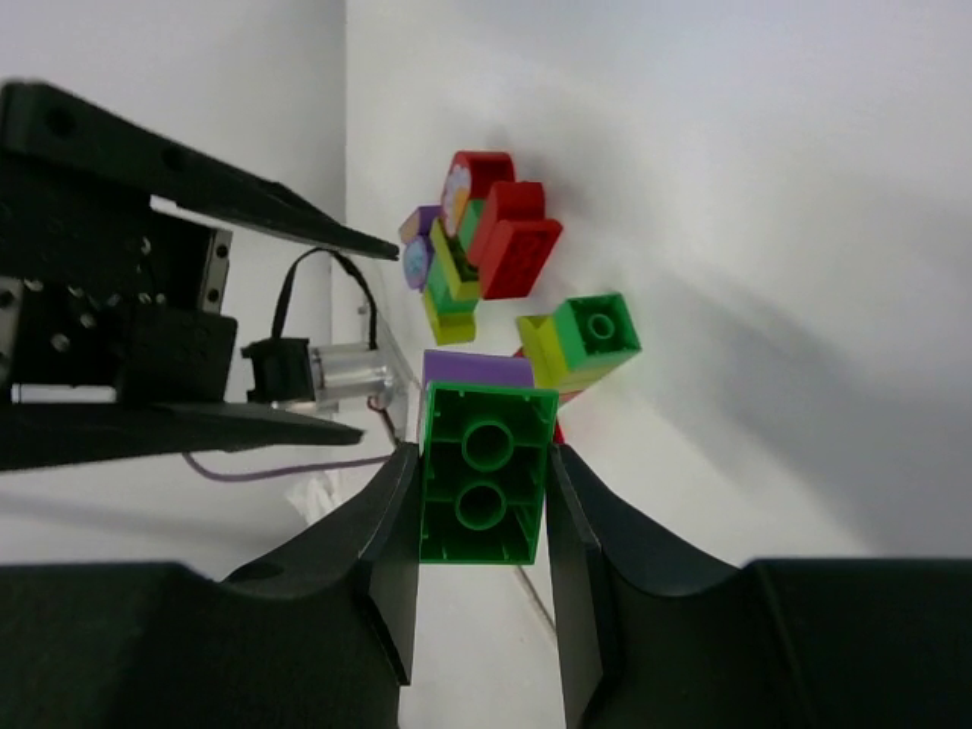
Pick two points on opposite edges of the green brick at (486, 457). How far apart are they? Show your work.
Actual span ≈ 4.6 cm
Edge pixels: (478, 564), (492, 387)
Span in pixels = √((492 - 478)² + (564 - 387)²) = 178 px
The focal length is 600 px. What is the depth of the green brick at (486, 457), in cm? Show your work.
Depth = focal length × actual span / span in pixels = 600 × 4.6 / 178 = 15.5 cm
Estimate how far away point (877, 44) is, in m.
0.17
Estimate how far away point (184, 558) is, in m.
1.26
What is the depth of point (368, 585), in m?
0.08
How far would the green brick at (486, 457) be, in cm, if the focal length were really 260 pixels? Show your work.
Depth = focal length × actual span / span in pixels = 260 × 4.6 / 178 = 6.7 cm
